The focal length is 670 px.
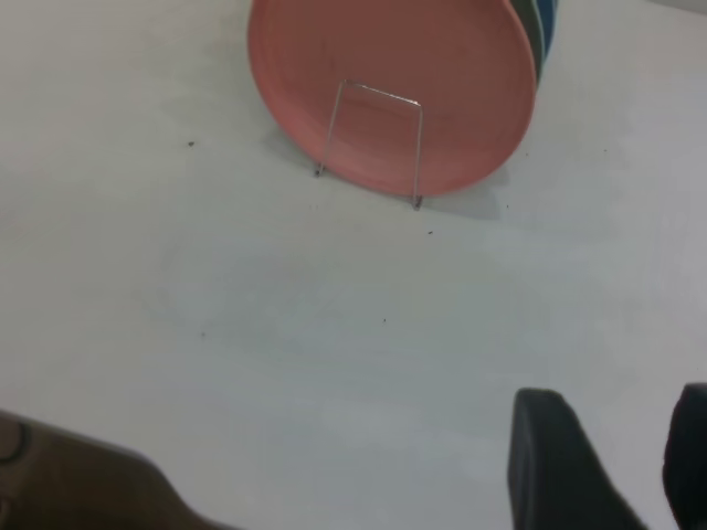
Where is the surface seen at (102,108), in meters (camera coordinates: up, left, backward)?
(0.132, 0.200, -0.552)

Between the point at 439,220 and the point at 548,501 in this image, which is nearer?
the point at 548,501

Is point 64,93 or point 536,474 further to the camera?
point 64,93

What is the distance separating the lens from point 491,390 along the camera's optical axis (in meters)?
0.45

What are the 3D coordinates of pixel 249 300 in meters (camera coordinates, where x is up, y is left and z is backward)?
(-0.021, 0.069, -0.471)

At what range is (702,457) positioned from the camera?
118mm

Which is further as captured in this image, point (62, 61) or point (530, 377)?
point (62, 61)

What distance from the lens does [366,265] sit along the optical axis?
49.4cm

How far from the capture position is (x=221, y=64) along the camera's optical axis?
0.59 metres

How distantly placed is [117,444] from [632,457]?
0.32 metres

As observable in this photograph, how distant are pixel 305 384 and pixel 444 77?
0.24m

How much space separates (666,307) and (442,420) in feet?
0.64

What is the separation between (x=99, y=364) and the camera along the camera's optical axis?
1.438 ft

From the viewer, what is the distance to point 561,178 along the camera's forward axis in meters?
0.55

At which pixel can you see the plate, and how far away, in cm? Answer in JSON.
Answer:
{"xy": [420, 54], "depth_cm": 47.6}

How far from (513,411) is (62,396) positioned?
28.8 cm

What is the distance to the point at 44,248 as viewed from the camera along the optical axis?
479 millimetres

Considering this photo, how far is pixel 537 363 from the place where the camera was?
1.518 feet
